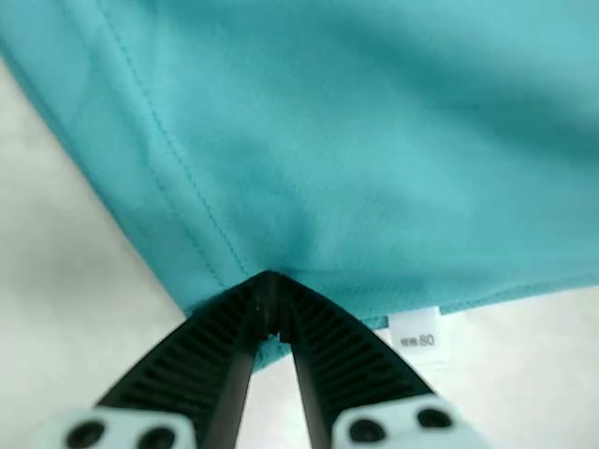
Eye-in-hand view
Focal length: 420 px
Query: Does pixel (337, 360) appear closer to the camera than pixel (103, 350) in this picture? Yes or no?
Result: yes
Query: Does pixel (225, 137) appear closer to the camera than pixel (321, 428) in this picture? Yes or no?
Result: no
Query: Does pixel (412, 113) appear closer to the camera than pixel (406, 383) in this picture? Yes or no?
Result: no
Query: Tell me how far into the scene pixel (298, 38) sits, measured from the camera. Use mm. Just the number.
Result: 103
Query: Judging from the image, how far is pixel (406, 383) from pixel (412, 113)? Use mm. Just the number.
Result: 68
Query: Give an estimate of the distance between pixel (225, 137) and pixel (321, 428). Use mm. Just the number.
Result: 71
